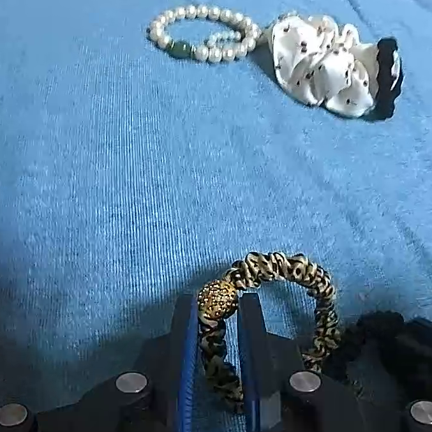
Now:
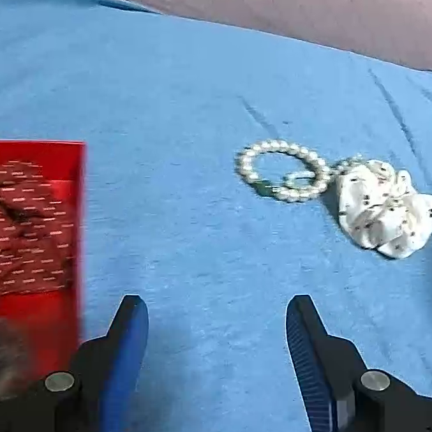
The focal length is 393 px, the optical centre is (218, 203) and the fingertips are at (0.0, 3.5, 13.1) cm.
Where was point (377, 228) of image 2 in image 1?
[320, 77]
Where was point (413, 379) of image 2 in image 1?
[396, 257]
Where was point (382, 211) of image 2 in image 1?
[323, 56]
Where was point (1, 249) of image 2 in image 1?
out of view
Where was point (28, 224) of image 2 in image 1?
out of view
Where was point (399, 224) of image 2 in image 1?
[347, 70]
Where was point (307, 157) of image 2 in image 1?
[232, 19]
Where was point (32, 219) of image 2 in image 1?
out of view
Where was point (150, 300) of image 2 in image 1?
[39, 181]
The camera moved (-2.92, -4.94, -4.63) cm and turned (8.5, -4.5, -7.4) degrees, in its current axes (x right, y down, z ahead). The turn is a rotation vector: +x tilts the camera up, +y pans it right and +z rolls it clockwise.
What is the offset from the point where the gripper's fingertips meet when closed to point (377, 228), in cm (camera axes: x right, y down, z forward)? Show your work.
Match in image 1: (320, 77)
Lens distortion: too large to triangulate
Depth by eye ≈ 26.1 cm
Right of the camera ≈ 11.2 cm
Down from the camera ≈ 1.8 cm
Offset = (right, down, depth) - fingertips = (11.2, 1.8, 26.1) - (0.0, 3.5, 13.1) = (11.2, -1.7, 13.0) cm
Between the fingers? no
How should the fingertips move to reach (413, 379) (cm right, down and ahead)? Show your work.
Match in image 1: (396, 257)
Lens distortion: too large to triangulate
Depth by eye ≈ 21.3 cm
Right of the camera ≈ 12.6 cm
Down from the camera ≈ 11.4 cm
Offset = (right, down, depth) - fingertips = (12.6, 11.4, 21.3) - (0.0, 3.5, 13.1) = (12.6, 7.9, 8.2) cm
Between the fingers? no
